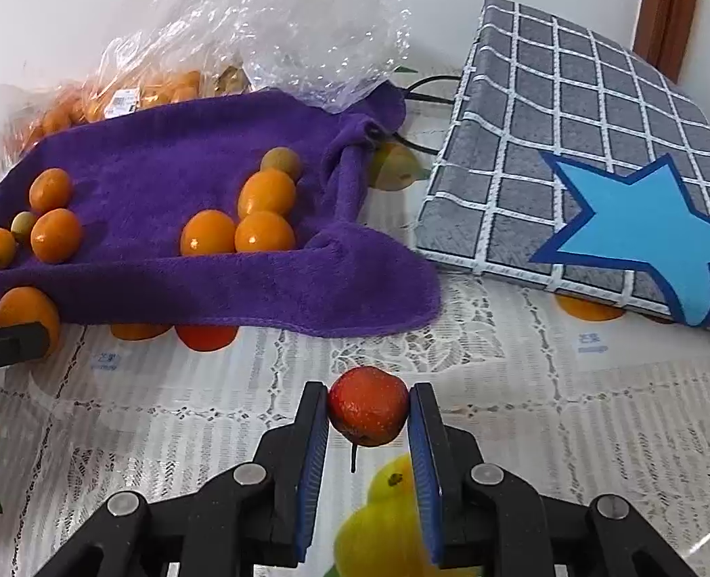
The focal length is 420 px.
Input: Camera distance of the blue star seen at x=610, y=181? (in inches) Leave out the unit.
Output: 9.1
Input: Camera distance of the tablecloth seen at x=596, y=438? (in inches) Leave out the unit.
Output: 5.8
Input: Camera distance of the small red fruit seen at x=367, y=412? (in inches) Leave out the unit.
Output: 4.3
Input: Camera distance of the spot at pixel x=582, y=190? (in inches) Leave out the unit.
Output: 9.0
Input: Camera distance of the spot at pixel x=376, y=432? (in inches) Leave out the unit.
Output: 4.3
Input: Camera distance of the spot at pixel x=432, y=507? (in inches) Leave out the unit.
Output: 2.9
